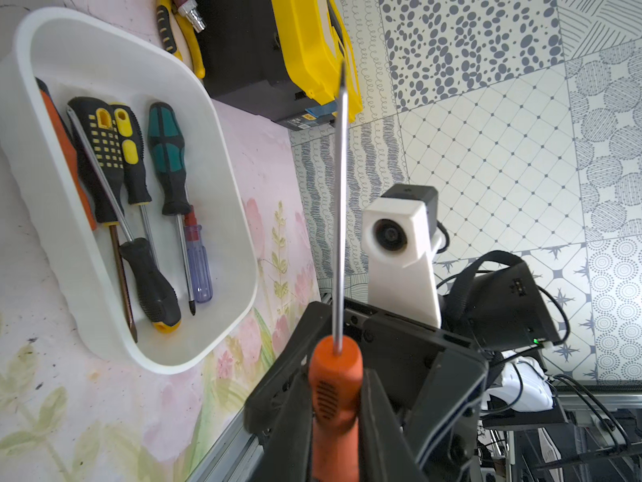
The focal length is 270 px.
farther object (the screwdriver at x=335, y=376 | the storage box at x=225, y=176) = the storage box
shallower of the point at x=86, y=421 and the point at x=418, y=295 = the point at x=418, y=295
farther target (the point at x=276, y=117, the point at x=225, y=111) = the point at x=276, y=117
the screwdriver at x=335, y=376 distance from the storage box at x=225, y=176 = 27.4 centimeters
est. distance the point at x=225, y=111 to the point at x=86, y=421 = 38.3 centimeters
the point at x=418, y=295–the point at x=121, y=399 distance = 25.3 centimeters
